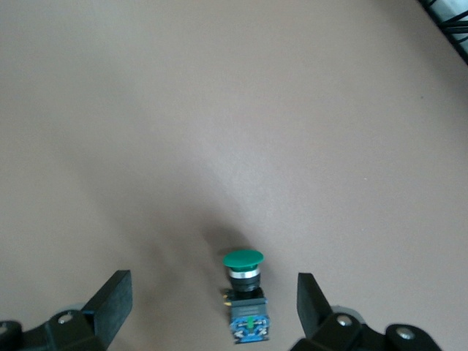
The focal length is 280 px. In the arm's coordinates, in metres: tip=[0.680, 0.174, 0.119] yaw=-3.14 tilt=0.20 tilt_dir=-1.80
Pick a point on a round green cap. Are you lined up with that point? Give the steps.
Round green cap: pixel (243, 259)
Spot straight below the gripper: (218, 245)
Gap right in the image ≈ 0.022 m
Gap up in the image ≈ -0.008 m
Image right, in the arm's axes = (cos(yaw), sin(yaw)) = (cos(-3.14), sin(-3.14)) = (-1.000, -0.002)
Image up, in the arm's axes = (-sin(yaw), cos(yaw)) = (0.002, -1.000)
Move = gap right · image right + gap up · image up = 0.022 · (-1.000, -0.002) + (-0.008) · (0.002, -1.000) = (-0.022, 0.008) m
Target = tip + move = (0.680, 0.174) + (-0.022, 0.008) = (0.658, 0.182) m
Length of the move = √((-0.022)² + 0.008²) = 0.023 m
Lined up (within 0.02 m)? 0.023 ≥ 0.02, so no
